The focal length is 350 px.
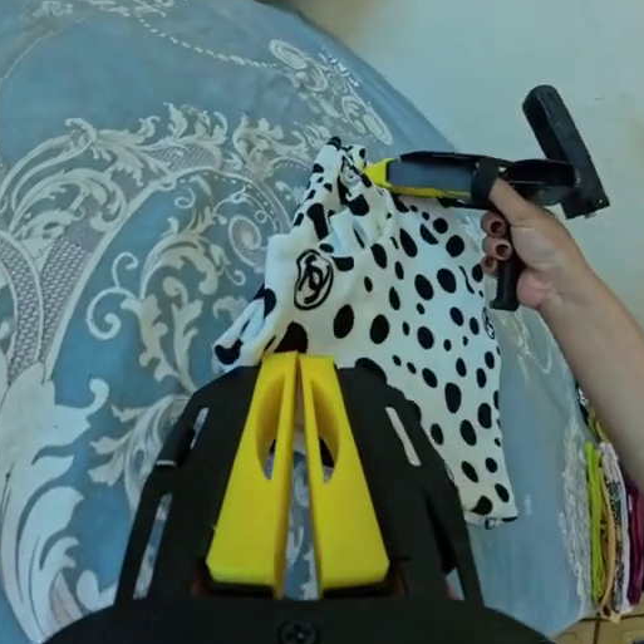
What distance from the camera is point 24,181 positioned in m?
0.171

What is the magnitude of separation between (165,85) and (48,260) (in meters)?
0.251

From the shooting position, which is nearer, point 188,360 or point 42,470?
point 42,470

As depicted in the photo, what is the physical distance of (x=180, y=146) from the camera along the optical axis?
27.6 centimetres

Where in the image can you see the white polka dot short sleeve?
[401, 310]

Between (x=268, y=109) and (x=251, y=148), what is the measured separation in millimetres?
110

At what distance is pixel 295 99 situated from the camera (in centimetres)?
46.6

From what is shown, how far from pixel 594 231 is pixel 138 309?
153.4cm

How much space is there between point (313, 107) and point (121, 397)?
1.658 ft

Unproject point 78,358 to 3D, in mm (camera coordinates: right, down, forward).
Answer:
(-127, 16, 156)

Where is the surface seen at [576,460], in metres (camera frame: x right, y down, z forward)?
(0.658, 0.325, 0.715)

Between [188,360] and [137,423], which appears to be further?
[188,360]

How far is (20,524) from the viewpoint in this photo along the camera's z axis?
0.103m

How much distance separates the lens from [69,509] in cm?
12.0

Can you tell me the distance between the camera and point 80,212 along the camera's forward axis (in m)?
0.192

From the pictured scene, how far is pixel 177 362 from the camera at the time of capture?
0.194m

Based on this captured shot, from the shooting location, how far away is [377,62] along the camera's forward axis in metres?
0.854

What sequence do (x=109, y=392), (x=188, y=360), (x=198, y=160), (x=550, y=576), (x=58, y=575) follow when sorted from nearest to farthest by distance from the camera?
(x=58, y=575) < (x=109, y=392) < (x=188, y=360) < (x=198, y=160) < (x=550, y=576)
